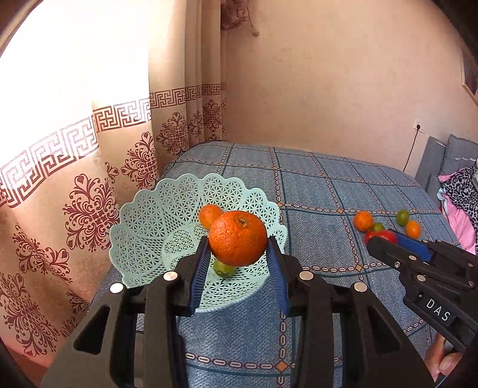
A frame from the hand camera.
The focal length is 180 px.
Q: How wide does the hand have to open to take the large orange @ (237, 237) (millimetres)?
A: 37 millimetres.
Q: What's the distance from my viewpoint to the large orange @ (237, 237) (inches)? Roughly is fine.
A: 4 inches.
